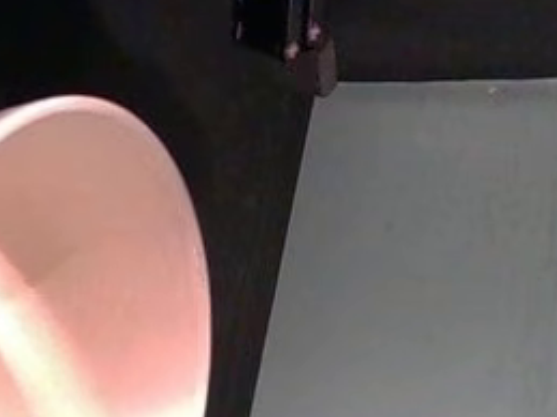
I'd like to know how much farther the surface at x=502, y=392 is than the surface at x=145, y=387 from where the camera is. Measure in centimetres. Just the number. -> 49.5
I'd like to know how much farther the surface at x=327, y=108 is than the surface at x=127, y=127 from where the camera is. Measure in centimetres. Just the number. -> 69.6
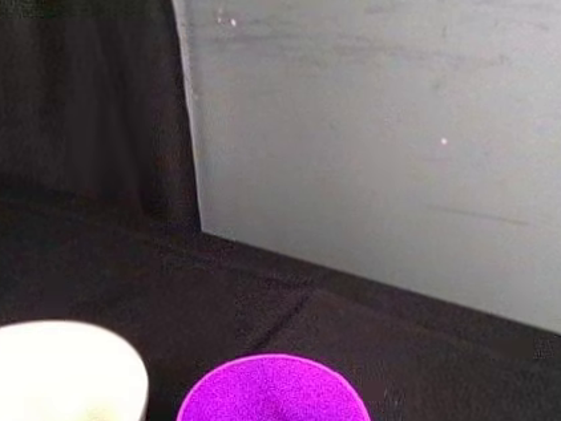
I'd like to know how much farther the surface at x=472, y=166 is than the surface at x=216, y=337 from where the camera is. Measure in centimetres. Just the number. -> 29.3
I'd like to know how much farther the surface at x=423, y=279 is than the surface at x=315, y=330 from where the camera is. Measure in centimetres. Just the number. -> 37.9
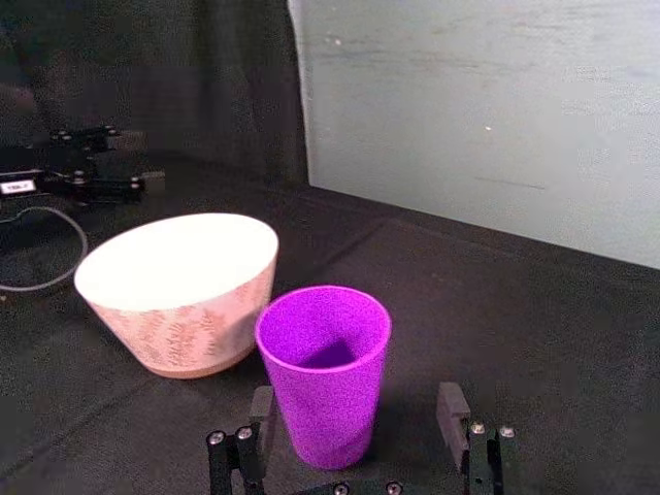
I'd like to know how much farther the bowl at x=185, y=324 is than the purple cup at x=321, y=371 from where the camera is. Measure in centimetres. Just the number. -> 6.7
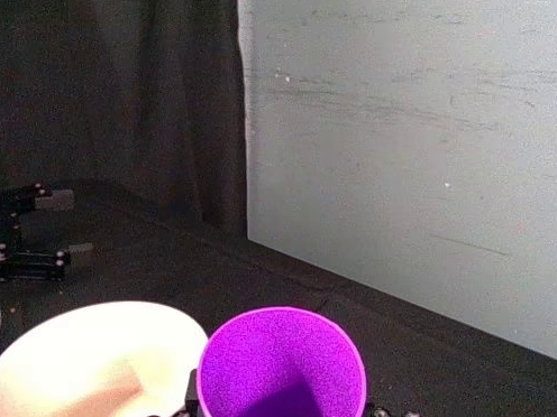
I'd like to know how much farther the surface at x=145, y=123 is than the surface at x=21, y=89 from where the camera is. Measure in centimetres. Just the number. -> 12.9
